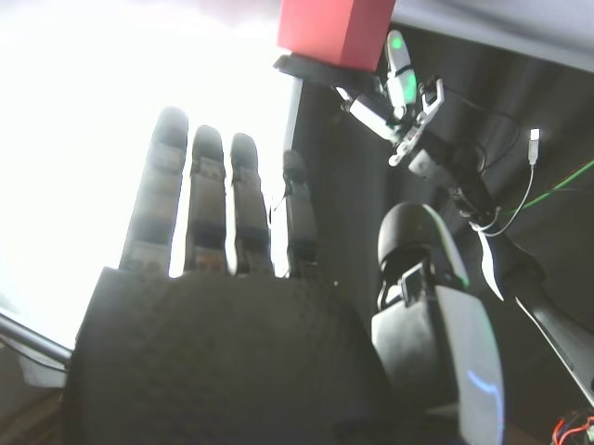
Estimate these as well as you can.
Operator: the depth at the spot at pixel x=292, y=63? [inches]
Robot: About 15.2 in.
